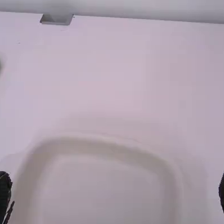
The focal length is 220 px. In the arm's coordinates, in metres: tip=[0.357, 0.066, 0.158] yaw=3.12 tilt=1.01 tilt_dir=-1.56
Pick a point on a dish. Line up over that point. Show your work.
Dish: at (102, 141)
Going straight down, the gripper lands at: (128, 217)
Gap right in the image: about -0.028 m
Gap up in the image: about 0.081 m
Image right, in the arm's axes = (cos(yaw), sin(yaw)) = (cos(3.12), sin(3.12)) = (-1.000, 0.022)
Image up, in the arm's axes = (-sin(yaw), cos(yaw)) = (-0.022, -1.000)
Move = gap right * image right + gap up * image up = -0.028 * (-1.000, 0.022) + 0.081 * (-0.022, -1.000) = (0.026, -0.082) m
New position = tip + move = (0.357, 0.066) + (0.026, -0.082) = (0.383, -0.016) m
Distance to move = sqrt(0.026^2 + (-0.082)^2) = 0.086 m
Lined up before moving (within 0.02 m)? 0.086 >= 0.02, so no
